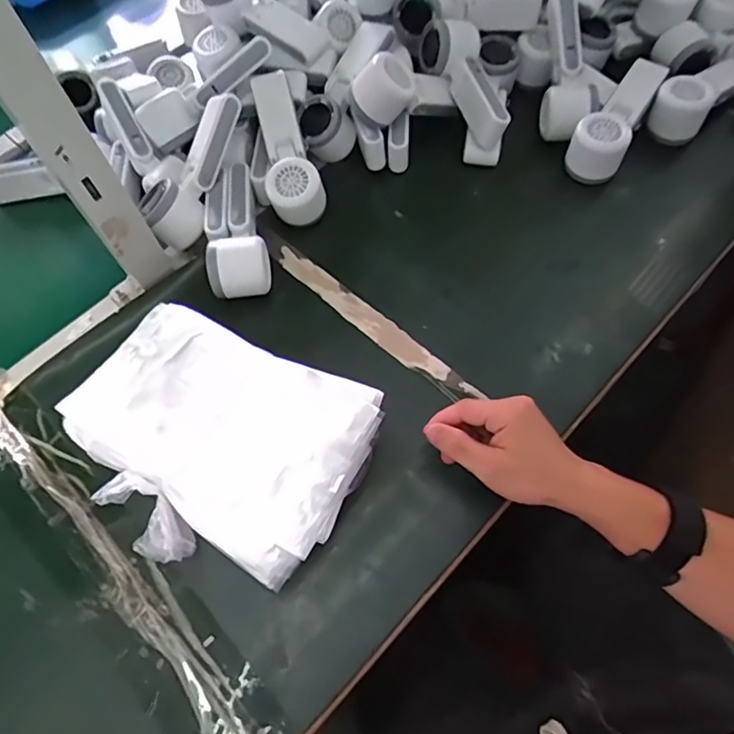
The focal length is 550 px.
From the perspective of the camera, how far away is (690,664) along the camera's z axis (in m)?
0.535

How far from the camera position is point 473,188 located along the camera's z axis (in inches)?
24.82

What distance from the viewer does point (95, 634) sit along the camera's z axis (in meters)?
0.438

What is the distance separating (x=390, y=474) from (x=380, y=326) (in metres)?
0.151

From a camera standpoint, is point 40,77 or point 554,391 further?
point 554,391

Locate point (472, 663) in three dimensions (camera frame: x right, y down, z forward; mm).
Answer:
(129, 363, 675)

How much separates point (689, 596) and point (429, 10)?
648 millimetres

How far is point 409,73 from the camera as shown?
597mm

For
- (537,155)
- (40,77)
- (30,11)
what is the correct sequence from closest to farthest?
(40,77) → (537,155) → (30,11)

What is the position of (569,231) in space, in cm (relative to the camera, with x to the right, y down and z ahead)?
(21.7, -14.5, 59.1)

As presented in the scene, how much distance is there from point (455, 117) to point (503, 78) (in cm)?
7.7

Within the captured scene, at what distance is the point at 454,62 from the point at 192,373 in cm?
45.0

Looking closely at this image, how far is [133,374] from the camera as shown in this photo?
1.556 feet

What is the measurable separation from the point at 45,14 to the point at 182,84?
0.428 metres

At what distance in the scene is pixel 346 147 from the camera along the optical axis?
25.23 inches

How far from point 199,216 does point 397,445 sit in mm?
325

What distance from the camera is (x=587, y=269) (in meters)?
0.581

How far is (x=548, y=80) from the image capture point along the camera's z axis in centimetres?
66.2

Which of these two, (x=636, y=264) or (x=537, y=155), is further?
(x=537, y=155)

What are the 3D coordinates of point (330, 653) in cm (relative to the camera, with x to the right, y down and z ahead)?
(-2.8, 21.4, 41.3)

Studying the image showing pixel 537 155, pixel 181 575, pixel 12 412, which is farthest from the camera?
pixel 537 155

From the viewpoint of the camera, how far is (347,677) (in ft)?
1.334

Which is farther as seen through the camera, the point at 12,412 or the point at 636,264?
the point at 636,264
